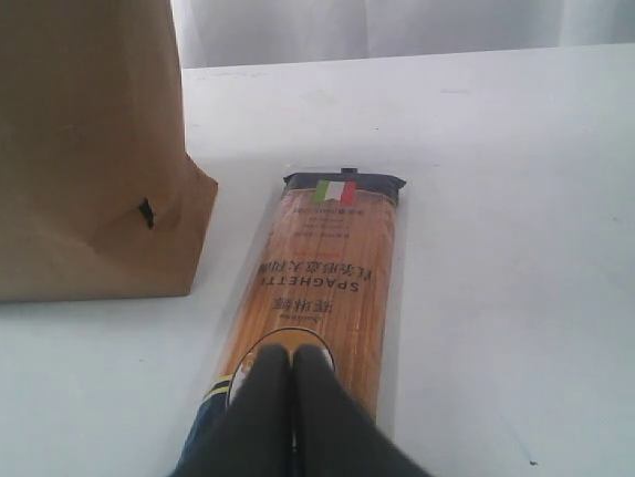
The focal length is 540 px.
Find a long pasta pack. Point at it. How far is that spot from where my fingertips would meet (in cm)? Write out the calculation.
Where the fingertips would meet: pixel (276, 385), depth ≈ 12.0 cm
Long pasta pack: pixel (319, 287), depth ≈ 32.5 cm
Ahead = object depth - fingertip depth = 32.5 - 12.0 = 20.5 cm
Right of the fingertips ≈ 2.4 cm
Down from the fingertips ≈ -0.4 cm
Straight-line distance = √(ahead² + right² + down²) = √(20.5² + 2.4² + (-0.4)²) = 20.6 cm
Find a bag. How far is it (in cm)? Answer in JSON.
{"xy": [68, 193], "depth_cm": 30.9}
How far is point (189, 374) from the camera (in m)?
0.315
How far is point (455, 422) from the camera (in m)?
0.272
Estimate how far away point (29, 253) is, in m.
0.325
